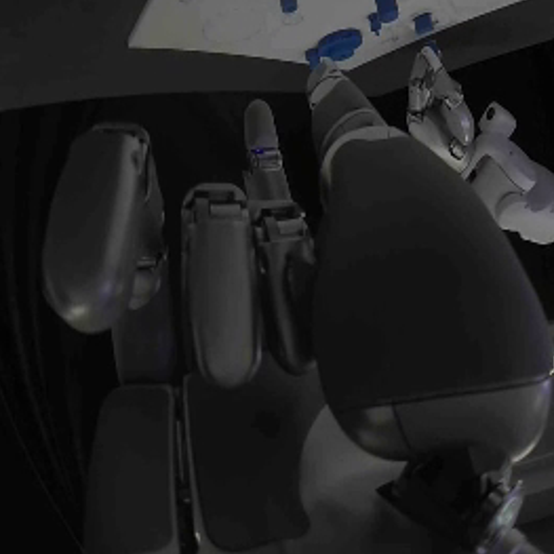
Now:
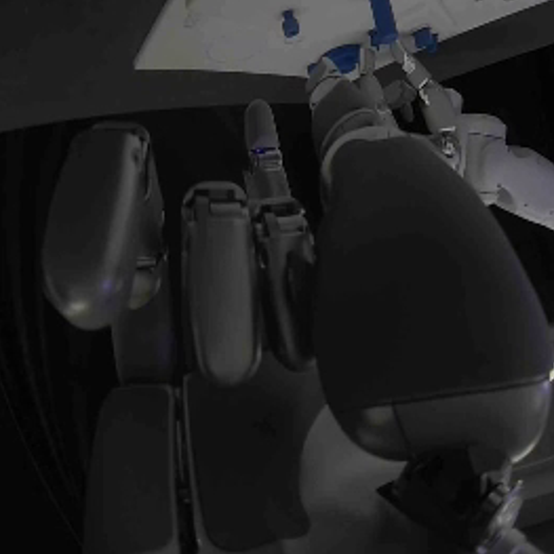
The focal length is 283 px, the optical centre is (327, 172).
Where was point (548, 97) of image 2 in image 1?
[547, 95]
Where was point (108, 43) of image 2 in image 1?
[102, 18]
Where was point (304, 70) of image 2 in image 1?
[302, 55]
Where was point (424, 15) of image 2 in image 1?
[425, 0]
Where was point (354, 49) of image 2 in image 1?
[354, 34]
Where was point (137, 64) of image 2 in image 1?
[132, 41]
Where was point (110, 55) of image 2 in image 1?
[104, 32]
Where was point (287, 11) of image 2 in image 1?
out of view
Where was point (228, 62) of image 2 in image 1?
[225, 43]
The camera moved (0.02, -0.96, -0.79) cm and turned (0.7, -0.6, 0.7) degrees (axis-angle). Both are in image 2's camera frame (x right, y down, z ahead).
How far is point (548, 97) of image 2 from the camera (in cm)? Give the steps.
Same point in image 1: (547, 95)
Lens distortion: too large to triangulate
Depth by eye ~ 125.5 cm
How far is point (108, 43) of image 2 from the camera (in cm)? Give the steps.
Same point in image 1: (102, 18)
Lens distortion: too large to triangulate
Depth by eye ~ 18.4 cm
